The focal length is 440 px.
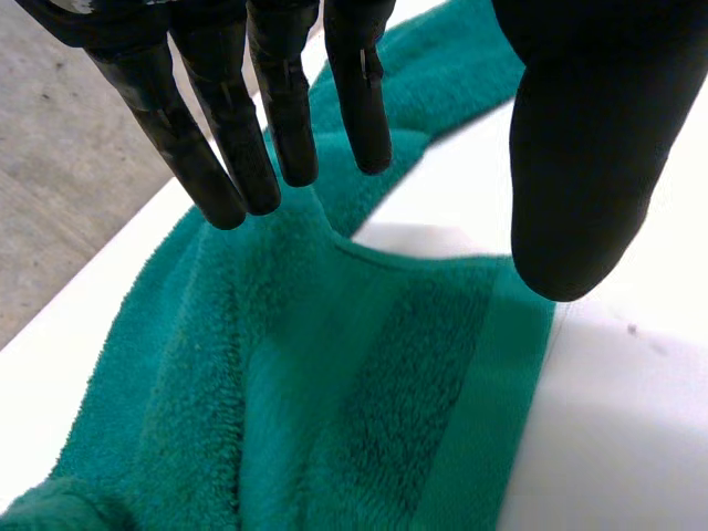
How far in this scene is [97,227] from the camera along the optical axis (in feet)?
1.70

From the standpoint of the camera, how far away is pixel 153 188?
1.807ft

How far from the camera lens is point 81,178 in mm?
492

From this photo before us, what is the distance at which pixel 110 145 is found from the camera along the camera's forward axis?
0.50 meters

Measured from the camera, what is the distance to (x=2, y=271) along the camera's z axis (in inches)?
17.97

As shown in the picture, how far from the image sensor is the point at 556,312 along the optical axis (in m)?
0.15

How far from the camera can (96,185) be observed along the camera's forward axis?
505 mm

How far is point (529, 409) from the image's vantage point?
0.13 meters
